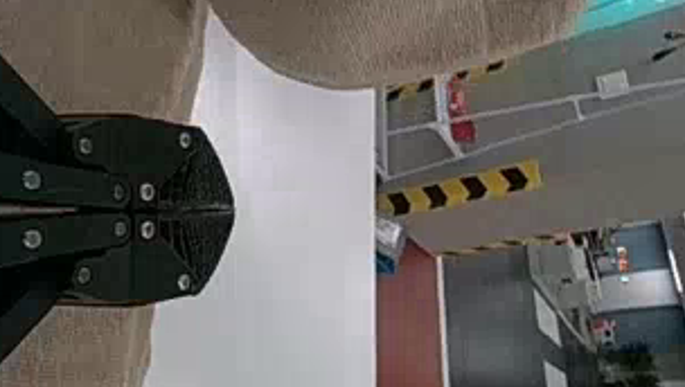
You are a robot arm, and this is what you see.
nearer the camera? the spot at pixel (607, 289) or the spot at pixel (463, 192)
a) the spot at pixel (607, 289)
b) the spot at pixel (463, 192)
b
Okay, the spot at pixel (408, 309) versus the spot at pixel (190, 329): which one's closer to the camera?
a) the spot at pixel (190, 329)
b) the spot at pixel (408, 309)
a
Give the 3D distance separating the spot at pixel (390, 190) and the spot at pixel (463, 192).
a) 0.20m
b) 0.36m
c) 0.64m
b
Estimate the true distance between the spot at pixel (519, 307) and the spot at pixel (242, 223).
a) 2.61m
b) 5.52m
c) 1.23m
b
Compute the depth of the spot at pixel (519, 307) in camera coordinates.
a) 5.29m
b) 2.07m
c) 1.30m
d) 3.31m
a
